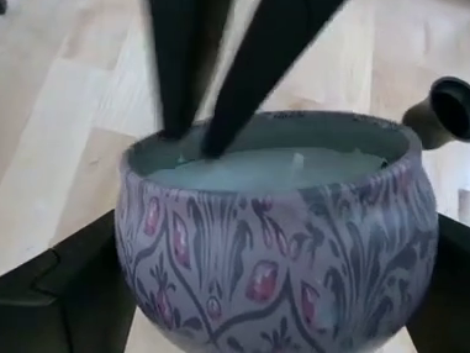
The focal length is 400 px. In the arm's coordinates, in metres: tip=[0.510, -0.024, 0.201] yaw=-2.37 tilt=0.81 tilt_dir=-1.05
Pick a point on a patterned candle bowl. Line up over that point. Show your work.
Patterned candle bowl: at (276, 246)
Spot straight below the gripper: (163, 278)
Error right in the picture: about -0.014 m, ignoring height (the point only appears right of the landing spot because of the viewpoint)
Error up in the picture: about -0.019 m, ignoring height (the point only appears above the landing spot because of the viewpoint)
Picture right, in the arm's axes = (cos(yaw), sin(yaw)) = (cos(-2.37), sin(-2.37)) = (-0.717, -0.697)
Picture up, in the arm's axes = (-sin(yaw), cos(yaw)) = (0.697, -0.717)
Move = error right * picture right + error up * picture up = -0.014 * (-0.717, -0.697) + (-0.019) * (0.697, -0.717) = (-0.003, 0.023) m
New position = tip + move = (0.510, -0.024) + (-0.003, 0.023) = (0.507, -0.001) m
Distance to move = sqrt((-0.003)^2 + 0.023^2) = 0.023 m
Lined up before the move (within 0.02 m)? 0.023 >= 0.02, so no
